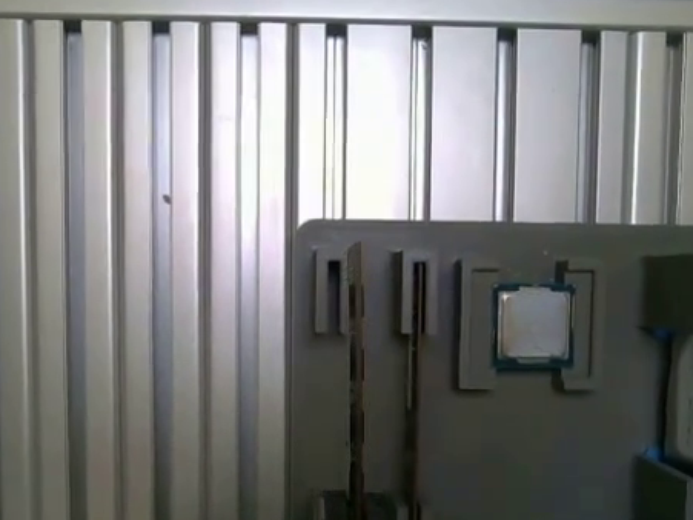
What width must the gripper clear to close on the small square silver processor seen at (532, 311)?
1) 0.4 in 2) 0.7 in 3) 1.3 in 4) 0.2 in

3) 1.3 in

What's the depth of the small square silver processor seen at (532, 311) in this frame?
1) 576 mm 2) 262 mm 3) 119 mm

2) 262 mm

